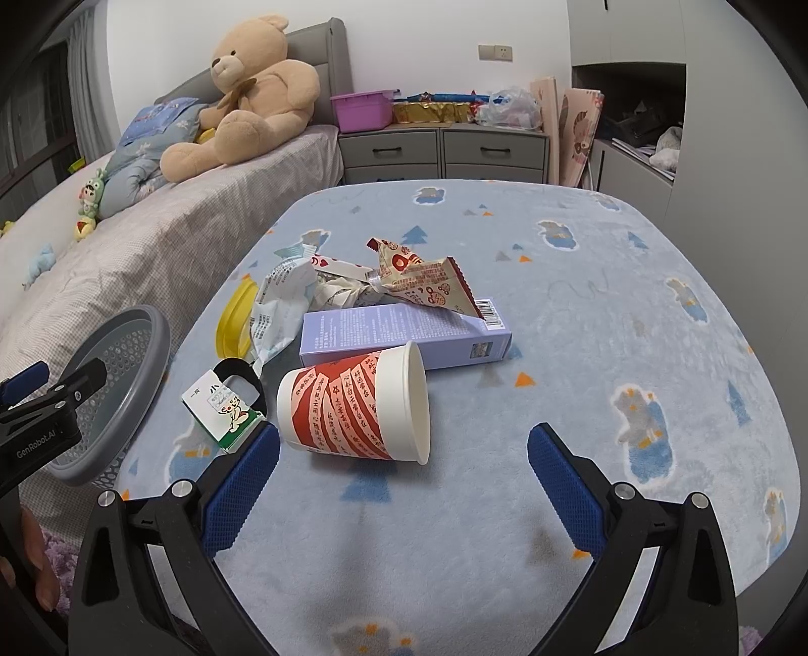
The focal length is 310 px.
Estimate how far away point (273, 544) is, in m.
0.149
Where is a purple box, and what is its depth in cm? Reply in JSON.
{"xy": [450, 338], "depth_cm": 21.2}
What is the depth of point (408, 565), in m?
0.140
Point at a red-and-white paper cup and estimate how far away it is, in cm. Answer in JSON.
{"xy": [363, 406], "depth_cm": 15.0}
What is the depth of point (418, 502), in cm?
16.7
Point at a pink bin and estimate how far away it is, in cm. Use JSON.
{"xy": [368, 110], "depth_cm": 106.7}
